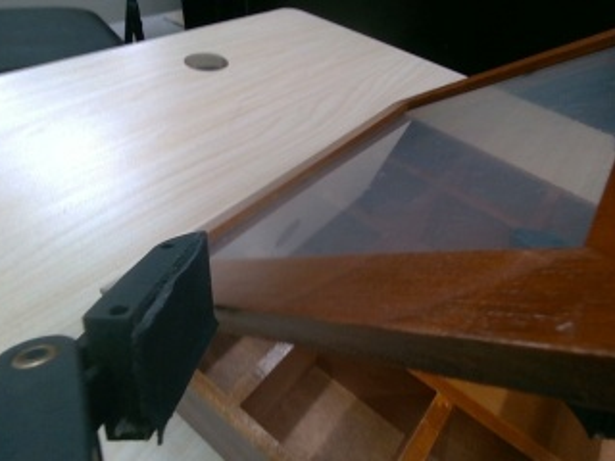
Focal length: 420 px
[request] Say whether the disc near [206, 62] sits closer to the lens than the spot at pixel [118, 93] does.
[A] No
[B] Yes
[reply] A
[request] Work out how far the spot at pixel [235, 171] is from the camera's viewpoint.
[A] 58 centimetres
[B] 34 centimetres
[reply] B
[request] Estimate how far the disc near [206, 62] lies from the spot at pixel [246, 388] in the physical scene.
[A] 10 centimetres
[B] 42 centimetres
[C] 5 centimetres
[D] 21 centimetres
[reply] B
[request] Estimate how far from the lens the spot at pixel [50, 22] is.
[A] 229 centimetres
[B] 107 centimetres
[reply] B
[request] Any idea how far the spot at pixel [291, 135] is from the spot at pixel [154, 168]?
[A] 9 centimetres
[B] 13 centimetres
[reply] B
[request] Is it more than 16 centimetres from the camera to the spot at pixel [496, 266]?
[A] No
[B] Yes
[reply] A
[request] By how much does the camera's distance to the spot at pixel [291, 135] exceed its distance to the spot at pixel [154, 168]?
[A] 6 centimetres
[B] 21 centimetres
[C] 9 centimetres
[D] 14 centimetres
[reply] A
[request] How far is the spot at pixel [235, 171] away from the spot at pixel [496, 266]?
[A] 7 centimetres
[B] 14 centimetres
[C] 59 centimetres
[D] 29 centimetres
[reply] D
